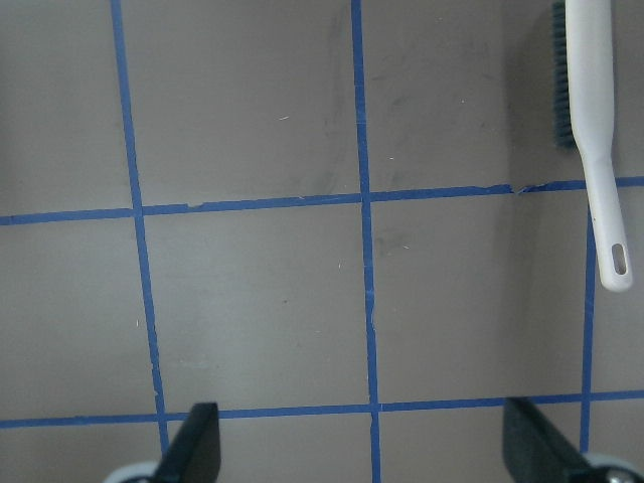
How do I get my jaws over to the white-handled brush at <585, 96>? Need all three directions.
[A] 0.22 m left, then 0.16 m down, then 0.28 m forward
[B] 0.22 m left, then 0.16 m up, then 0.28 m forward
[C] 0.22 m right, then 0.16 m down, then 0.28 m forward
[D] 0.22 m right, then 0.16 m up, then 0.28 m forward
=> D
